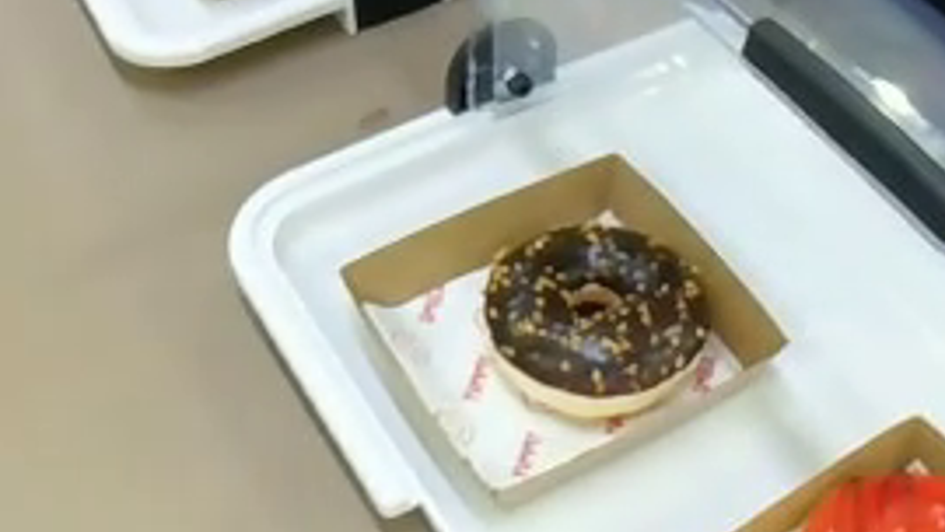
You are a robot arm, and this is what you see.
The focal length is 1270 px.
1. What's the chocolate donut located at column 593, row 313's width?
3.5 inches
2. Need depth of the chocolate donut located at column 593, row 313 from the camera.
20.2 inches
